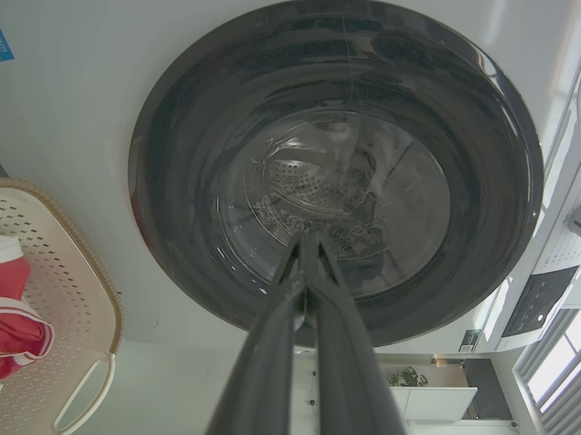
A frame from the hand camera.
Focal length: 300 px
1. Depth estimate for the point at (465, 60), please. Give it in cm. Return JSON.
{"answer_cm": 26.1}
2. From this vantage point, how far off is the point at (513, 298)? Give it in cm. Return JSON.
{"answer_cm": 43.5}
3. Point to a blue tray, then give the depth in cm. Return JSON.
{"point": null, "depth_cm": null}
